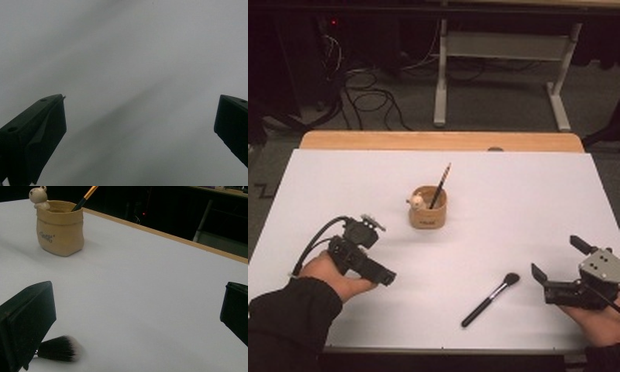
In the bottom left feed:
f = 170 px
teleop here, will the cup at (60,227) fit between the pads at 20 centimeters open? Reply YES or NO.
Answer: YES
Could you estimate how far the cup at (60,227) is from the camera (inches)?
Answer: roughly 11 inches
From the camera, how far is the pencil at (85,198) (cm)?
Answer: roughly 29 centimeters
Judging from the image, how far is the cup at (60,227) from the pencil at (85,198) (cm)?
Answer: roughly 7 centimeters
